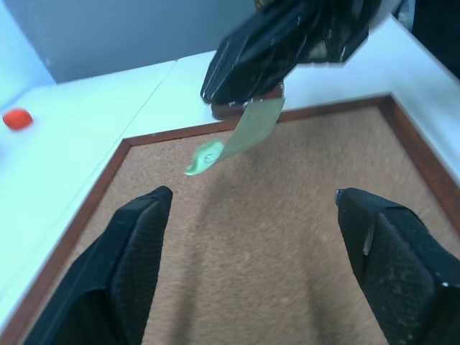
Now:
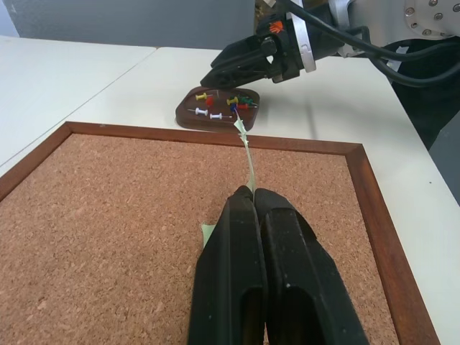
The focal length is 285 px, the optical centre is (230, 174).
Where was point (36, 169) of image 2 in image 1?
[113, 180]
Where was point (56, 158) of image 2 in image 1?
[125, 168]
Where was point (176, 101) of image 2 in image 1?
hidden
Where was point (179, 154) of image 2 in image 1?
[226, 141]
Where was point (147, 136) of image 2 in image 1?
[194, 134]
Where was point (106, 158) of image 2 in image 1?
[166, 159]
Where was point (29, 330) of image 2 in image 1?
hidden
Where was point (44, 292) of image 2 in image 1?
hidden
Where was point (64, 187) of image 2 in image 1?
[140, 188]
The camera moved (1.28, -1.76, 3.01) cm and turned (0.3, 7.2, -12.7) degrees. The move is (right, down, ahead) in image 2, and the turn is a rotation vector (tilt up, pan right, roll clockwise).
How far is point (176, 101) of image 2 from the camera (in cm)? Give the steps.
In image 1: hidden, so can't triangulate
Depth ≈ 36.3 cm
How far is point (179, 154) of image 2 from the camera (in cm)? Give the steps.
In image 1: (226, 141)
Lens distortion: small
Without the rotation = (226, 141) rotated by (-0.3, -7.2, 12.7) degrees = (198, 138)
Disparity in x = 198 - 179 = 19 px
Pixels from centre = 198 - 230 = -32 px
Depth = (focal length * move right - pixels from centre * move ahead) / disparity = (285 * 1.28 - (-32) * 3.01) / 19 = (364.8 - (-96.32)) / 19 = 461.12 / 19 = 24.3 cm
